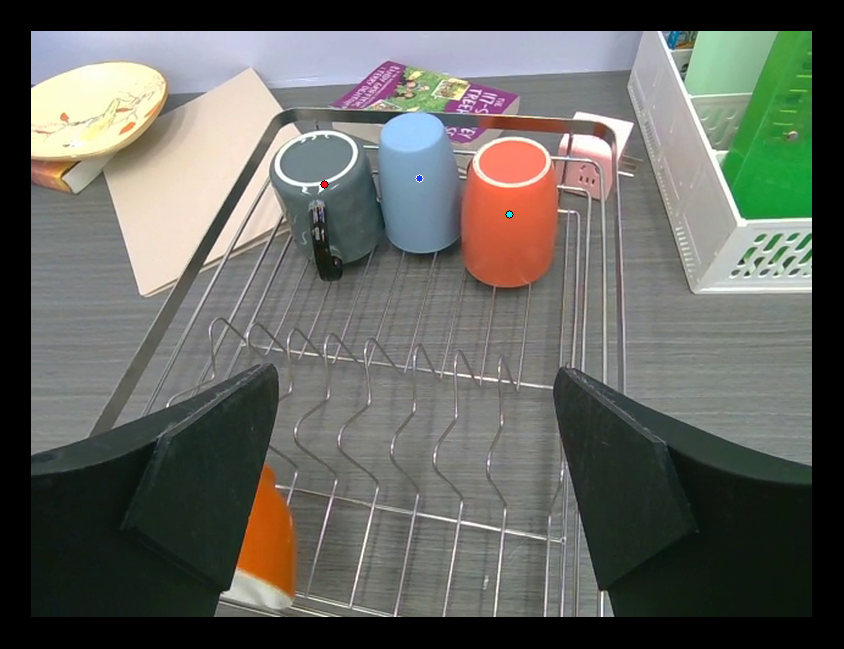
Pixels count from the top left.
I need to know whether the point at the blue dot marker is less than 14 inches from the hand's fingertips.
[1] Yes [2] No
[1] Yes

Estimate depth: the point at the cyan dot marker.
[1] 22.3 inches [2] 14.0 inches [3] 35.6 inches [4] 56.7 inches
[2] 14.0 inches

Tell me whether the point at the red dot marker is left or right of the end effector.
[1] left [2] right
[1] left

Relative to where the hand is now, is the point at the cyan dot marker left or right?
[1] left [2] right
[2] right

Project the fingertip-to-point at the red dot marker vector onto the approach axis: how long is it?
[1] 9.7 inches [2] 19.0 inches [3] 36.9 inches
[1] 9.7 inches

